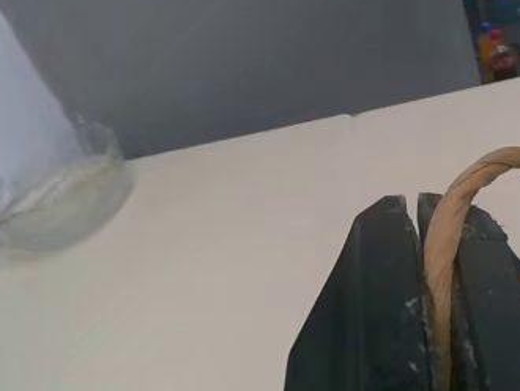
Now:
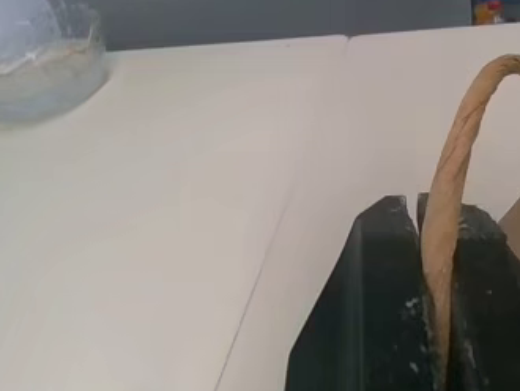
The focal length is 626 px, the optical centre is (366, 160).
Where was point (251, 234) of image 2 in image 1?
[283, 345]
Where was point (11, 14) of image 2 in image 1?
[34, 138]
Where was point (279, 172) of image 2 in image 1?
[303, 274]
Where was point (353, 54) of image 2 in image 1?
[360, 134]
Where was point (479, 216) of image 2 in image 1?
on the gripper
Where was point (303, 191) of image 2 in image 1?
hidden
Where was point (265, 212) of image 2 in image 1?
[294, 319]
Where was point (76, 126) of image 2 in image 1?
[107, 246]
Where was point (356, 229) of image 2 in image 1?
on the gripper
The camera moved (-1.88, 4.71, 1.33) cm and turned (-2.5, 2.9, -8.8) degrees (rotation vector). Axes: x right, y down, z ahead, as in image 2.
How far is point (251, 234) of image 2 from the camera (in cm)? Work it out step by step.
In image 1: (283, 345)
Lens distortion: small
Without the rotation = (283, 345) rotated by (2.5, -2.9, 8.8) degrees = (226, 300)
Parallax in y = 300 - 234 = 66 px
Pixels from centre = 300 - 160 = 140 px
Depth = (focal length * move down - pixels from centre * move ahead) / parallax = (626 * 4.71 - 140 * 1.33) / 66 = (2948.46 - 186.2) / 66 = 2762.26 / 66 = 41.9 cm
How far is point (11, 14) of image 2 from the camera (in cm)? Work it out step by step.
In image 1: (34, 138)
Lens distortion: small
Without the rotation = (34, 138) rotated by (2.5, -2.9, 8.8) degrees = (1, 55)
Parallax in y = 55 - 14 = 41 px
Pixels from centre = 55 - 160 = -105 px
Depth = (focal length * move down - pixels from centre * move ahead) / parallax = (626 * 4.71 - (-105) * 1.33) / 41 = (2948.46 - (-139.65)) / 41 = 3088.11 / 41 = 75.3 cm
